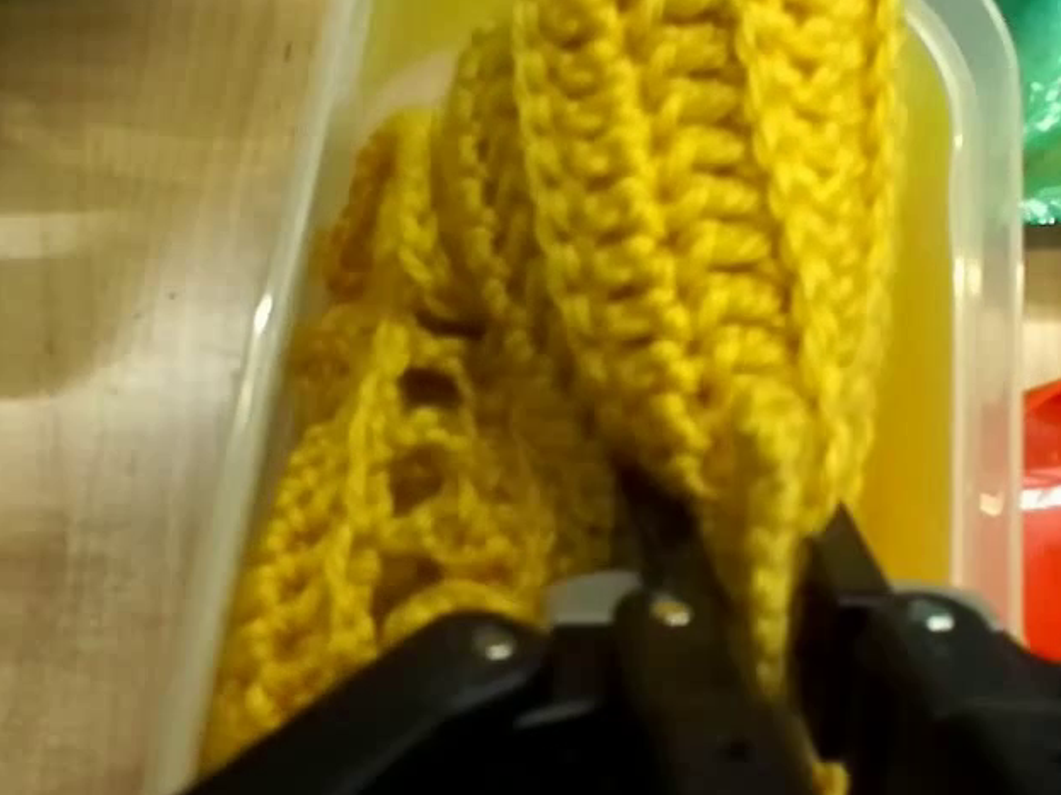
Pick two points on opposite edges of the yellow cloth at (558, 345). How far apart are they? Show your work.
Actual size ≈ 8.0 cm
Edges: (326, 290), (873, 420)
Size in pixels = √((873 − 326)² + (420 − 290)²) = 562 px
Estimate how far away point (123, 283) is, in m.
0.238
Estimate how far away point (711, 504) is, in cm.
14.3
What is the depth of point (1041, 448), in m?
0.236
